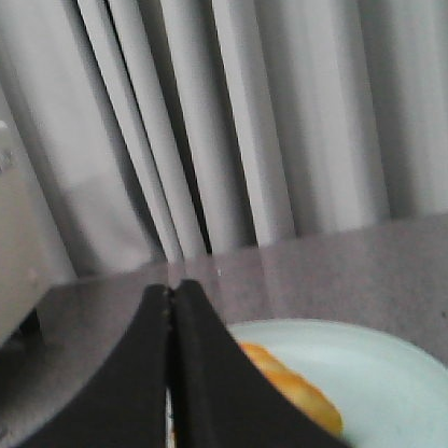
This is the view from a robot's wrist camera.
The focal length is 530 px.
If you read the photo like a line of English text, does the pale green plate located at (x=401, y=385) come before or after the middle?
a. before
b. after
b
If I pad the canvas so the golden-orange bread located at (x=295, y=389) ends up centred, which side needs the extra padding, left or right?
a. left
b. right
b
